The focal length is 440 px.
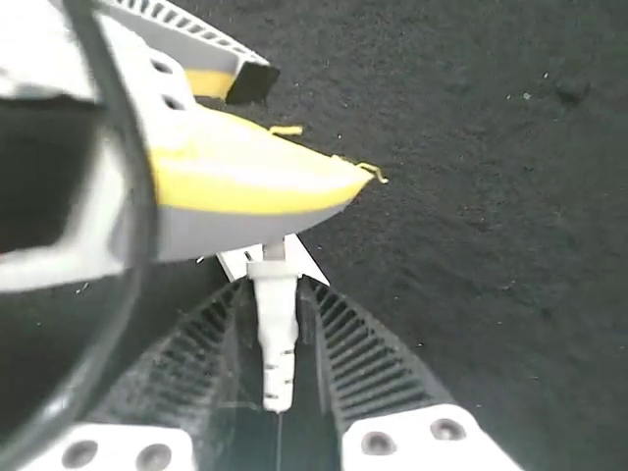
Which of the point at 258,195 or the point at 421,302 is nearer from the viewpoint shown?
the point at 258,195

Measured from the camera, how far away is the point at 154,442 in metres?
0.072

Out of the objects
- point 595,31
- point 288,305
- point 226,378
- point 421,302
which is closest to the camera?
point 226,378

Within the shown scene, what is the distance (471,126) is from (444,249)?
0.068m

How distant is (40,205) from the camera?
68mm

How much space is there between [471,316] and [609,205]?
0.316 ft

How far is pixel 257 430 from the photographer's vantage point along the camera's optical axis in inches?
6.05

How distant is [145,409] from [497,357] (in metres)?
0.149

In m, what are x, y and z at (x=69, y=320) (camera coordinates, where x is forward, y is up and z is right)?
(0.169, -0.034, -0.090)

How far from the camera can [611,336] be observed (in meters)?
0.193

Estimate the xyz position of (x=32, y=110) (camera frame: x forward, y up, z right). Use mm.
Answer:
(63, 17, -39)

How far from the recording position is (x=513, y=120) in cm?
22.8

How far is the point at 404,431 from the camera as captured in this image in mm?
76

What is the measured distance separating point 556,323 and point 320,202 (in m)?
0.152

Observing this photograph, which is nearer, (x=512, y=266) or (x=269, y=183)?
(x=269, y=183)

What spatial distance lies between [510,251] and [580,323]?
0.135 feet

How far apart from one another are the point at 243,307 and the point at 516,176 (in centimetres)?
16.3

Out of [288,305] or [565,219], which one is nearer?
[288,305]

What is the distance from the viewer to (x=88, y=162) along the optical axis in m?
0.068

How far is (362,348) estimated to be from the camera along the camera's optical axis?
9.9 cm

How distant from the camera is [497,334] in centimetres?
18.7

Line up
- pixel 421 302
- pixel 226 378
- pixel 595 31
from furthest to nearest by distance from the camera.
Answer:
pixel 595 31 → pixel 421 302 → pixel 226 378

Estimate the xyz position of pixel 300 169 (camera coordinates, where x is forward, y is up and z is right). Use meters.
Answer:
(0.091, 0.012, -0.002)
